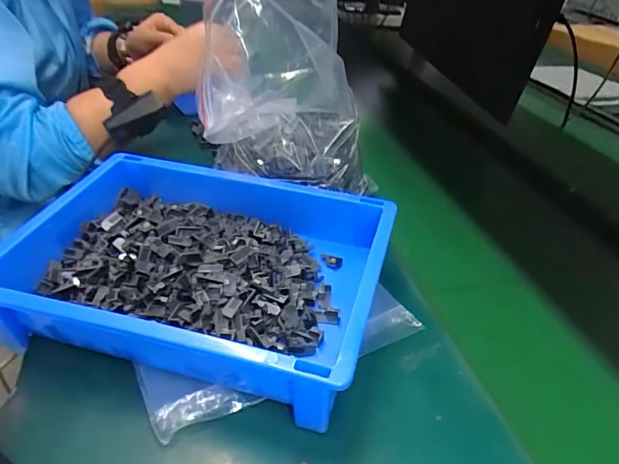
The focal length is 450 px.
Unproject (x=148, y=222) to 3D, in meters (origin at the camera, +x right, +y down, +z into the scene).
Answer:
(-0.152, -0.009, 0.425)

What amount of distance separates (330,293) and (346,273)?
36 millimetres

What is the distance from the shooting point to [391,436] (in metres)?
0.320

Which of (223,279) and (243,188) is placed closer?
(223,279)

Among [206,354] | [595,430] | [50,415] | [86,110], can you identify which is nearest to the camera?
[206,354]

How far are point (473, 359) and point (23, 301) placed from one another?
0.370m

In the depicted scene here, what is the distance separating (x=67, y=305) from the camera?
320 millimetres

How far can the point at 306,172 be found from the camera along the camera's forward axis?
0.442 m

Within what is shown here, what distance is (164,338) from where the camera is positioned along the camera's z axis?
0.296 meters

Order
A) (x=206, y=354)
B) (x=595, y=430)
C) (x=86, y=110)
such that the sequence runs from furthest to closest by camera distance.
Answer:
(x=86, y=110), (x=595, y=430), (x=206, y=354)

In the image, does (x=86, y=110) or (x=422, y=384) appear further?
(x=86, y=110)

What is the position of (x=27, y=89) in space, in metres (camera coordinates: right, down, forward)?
(-0.332, -0.168, 0.531)

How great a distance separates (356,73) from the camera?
1.012 metres

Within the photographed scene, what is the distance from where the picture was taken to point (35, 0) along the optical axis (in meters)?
0.628

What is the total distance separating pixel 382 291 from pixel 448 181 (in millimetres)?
455

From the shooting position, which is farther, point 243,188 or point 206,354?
point 243,188

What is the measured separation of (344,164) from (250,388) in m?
0.237

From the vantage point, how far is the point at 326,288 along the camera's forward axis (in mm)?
396

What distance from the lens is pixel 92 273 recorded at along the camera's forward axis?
0.396m

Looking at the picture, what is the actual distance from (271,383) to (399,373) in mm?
115

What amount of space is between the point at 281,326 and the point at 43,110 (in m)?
0.411

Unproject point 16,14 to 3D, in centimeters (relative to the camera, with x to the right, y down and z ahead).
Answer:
(-35.3, -26.3, 54.3)

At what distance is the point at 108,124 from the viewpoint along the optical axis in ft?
1.668
